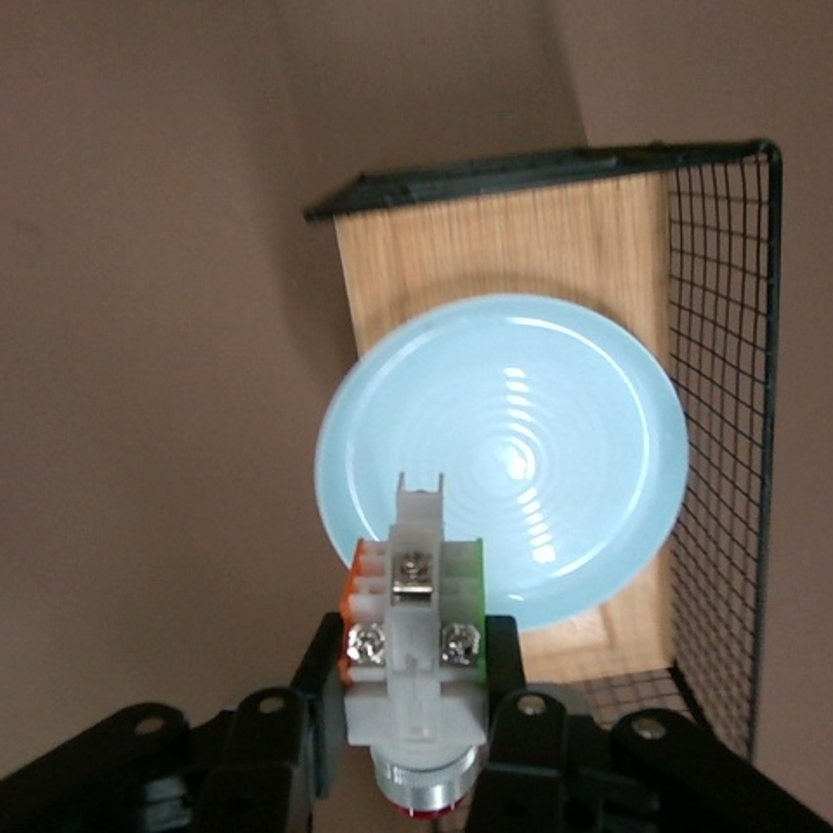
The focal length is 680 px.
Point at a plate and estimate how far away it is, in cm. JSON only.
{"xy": [521, 398], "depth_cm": 33.6}
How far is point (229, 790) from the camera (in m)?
0.088
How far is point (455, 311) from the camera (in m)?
0.305
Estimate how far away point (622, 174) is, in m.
0.244
